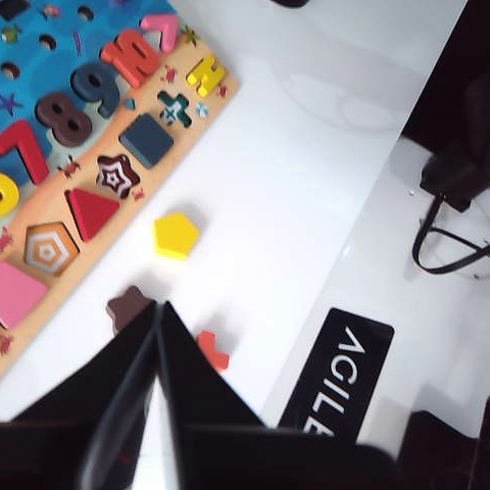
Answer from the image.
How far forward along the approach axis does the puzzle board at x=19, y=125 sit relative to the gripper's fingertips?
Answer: 187mm from the fingertips.
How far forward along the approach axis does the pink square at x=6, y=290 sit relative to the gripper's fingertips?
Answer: 117mm from the fingertips.
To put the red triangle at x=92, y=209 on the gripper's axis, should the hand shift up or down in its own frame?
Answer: It's down.
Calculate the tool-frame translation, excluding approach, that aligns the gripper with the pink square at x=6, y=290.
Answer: Shift 105mm to the left and 68mm down.
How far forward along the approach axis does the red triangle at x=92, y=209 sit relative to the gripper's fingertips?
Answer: 175mm from the fingertips.
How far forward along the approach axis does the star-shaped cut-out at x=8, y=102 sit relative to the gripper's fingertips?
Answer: 200mm from the fingertips.
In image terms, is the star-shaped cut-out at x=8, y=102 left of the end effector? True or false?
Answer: True.
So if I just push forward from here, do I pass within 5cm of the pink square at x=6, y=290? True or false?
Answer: False.
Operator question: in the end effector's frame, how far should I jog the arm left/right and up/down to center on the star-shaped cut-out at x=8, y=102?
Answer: It's 119mm to the left and 27mm up.
